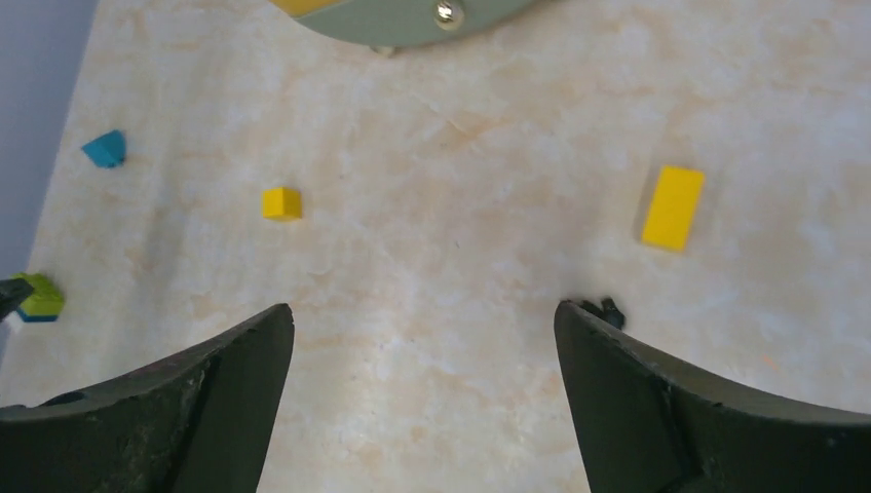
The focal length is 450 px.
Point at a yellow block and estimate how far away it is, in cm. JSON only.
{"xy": [670, 215], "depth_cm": 27.6}
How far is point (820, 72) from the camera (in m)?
0.275
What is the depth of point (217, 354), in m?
0.095
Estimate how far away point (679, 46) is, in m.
0.309
